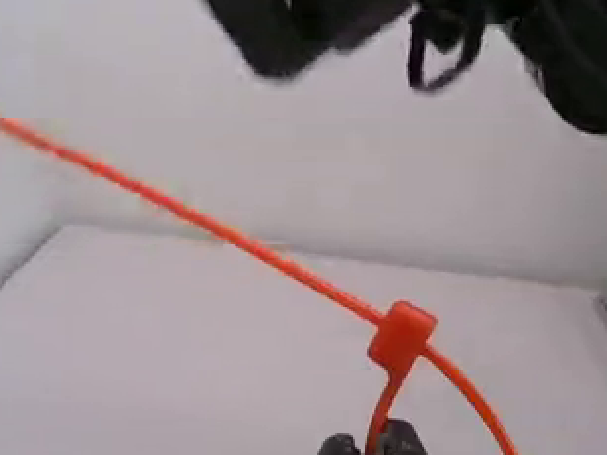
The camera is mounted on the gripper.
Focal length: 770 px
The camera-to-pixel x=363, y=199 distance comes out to 976 mm.
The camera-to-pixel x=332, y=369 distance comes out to 745 mm.
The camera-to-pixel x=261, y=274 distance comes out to 930 mm.
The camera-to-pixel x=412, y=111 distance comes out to 927 mm.
